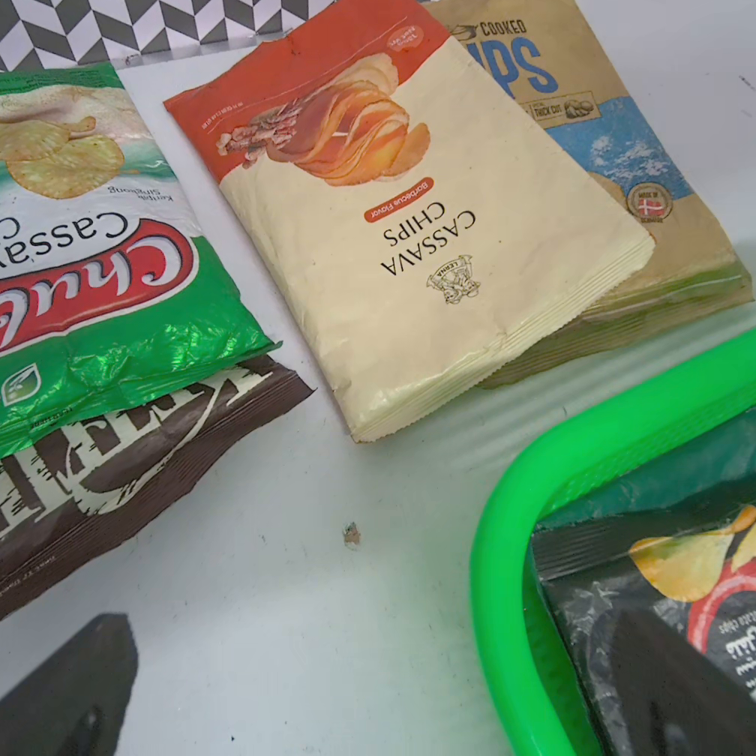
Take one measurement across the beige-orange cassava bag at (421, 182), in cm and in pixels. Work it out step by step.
Physical span: about 18.7 cm
Opposite edges: (272, 272), (530, 118)
Span in the image = sqrt((530 - 272)^2 + (272 - 118)^2) = 300 px
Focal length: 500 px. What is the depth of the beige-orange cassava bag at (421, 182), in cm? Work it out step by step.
Depth = focal length * physical span / span in the image = 500 * 18.7 / 300 = 31.2 cm
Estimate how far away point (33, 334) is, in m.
0.247
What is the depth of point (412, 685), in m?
0.237
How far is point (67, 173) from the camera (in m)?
0.317
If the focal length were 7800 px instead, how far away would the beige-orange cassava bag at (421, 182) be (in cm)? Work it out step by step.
Depth = focal length * physical span / span in the image = 7800 * 18.7 / 300 = 486.2 cm
